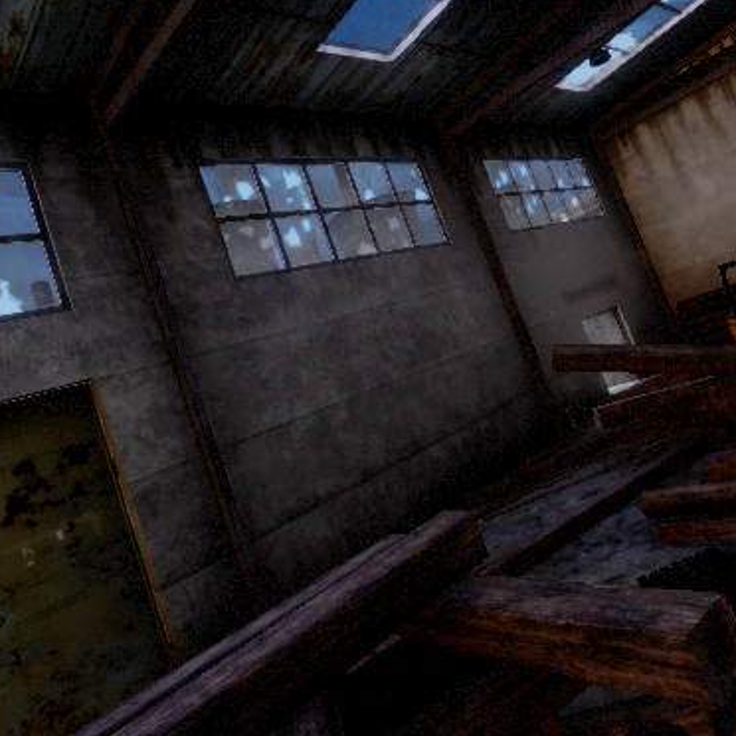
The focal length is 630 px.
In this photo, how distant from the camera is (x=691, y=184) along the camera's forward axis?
1809 cm

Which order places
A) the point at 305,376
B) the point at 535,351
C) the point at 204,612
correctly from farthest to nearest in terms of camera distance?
the point at 535,351, the point at 305,376, the point at 204,612

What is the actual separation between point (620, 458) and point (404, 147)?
7642 mm

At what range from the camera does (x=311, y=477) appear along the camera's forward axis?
9856 mm

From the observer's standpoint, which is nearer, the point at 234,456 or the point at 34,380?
the point at 34,380

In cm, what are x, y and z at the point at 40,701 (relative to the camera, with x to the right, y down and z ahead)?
(-345, 347, 733)

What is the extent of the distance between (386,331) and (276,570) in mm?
4527

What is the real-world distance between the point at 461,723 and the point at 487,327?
11.5 m

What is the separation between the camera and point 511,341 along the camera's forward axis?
552 inches

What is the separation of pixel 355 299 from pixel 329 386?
1773 mm

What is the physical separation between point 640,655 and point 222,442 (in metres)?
7.53

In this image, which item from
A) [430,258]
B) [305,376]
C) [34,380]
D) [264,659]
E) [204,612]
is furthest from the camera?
[430,258]

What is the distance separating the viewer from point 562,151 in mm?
18135

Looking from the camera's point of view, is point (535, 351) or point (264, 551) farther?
point (535, 351)

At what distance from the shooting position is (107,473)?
8.22 meters

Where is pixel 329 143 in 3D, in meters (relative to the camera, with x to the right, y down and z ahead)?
(-0.73, -4.37, 11.83)

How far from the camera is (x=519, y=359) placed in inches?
553

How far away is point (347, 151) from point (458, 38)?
9.83ft

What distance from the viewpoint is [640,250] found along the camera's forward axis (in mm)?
19534

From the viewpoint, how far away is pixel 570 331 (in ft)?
51.7

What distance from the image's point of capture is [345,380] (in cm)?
1071

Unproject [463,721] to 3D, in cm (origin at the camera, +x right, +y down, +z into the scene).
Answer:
(37, 130, 253)

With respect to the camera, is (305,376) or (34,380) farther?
(305,376)
